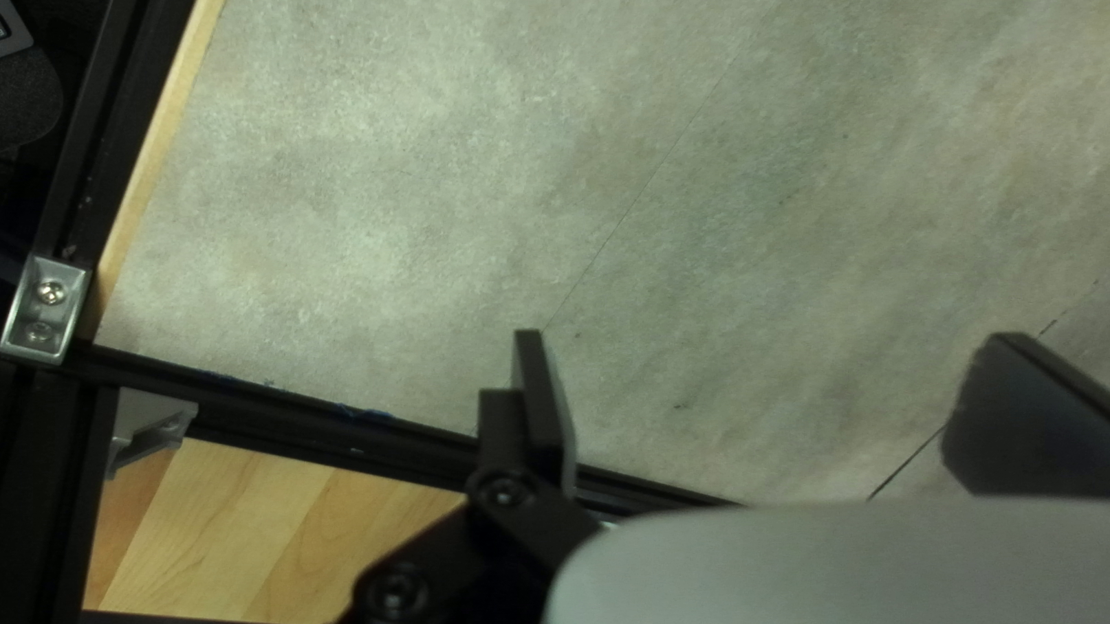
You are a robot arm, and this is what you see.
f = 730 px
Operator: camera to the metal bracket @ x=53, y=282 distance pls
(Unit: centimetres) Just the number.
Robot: 24.8
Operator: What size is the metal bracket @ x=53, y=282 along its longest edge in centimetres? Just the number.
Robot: 3.4
